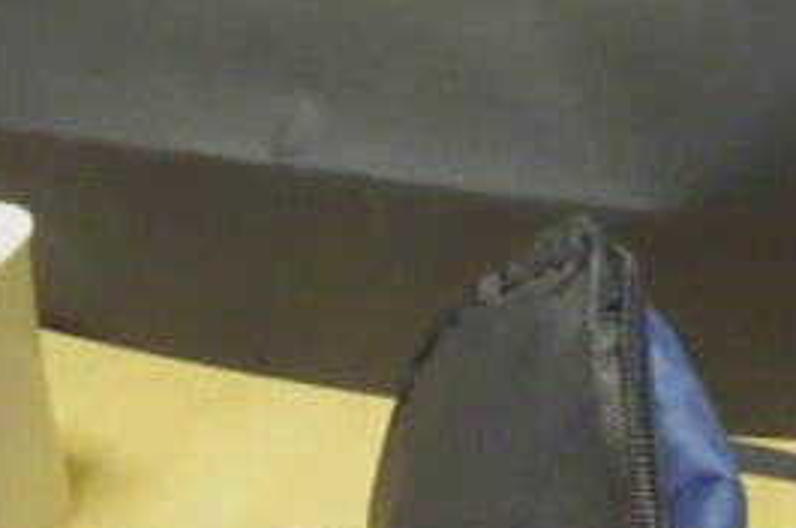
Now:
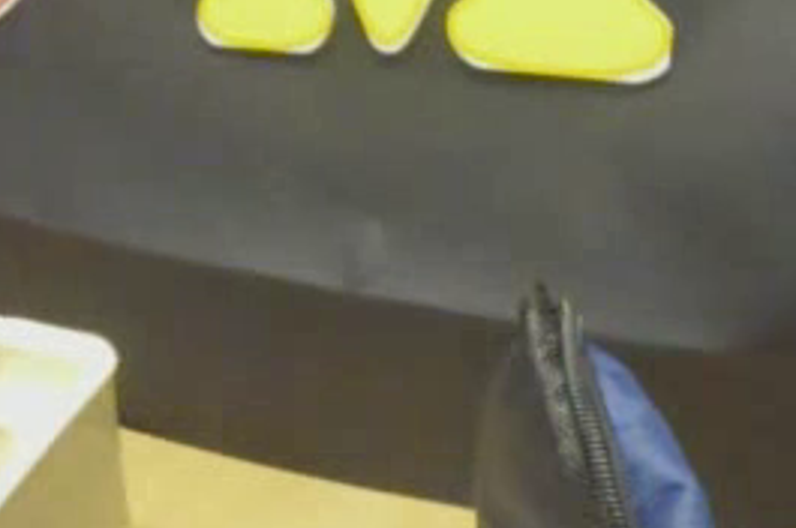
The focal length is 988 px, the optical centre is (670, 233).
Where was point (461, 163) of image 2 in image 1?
[393, 27]
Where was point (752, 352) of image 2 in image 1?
[690, 210]
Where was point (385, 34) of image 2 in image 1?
out of view
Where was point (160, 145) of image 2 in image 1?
[92, 32]
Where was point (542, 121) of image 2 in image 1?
out of view
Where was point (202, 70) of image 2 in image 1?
out of view
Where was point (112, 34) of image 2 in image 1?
out of view
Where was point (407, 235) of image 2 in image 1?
[336, 106]
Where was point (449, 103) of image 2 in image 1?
out of view
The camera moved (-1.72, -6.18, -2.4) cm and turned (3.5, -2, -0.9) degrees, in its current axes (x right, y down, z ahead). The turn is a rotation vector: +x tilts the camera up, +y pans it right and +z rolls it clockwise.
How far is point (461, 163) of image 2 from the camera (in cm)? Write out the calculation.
Same point in image 1: (393, 27)
Lens distortion: too large to triangulate
Depth by eye ≈ 63.9 cm
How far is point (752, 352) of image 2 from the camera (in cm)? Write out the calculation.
Same point in image 1: (690, 210)
Lens distortion: too large to triangulate
Depth by eye ≈ 62.7 cm
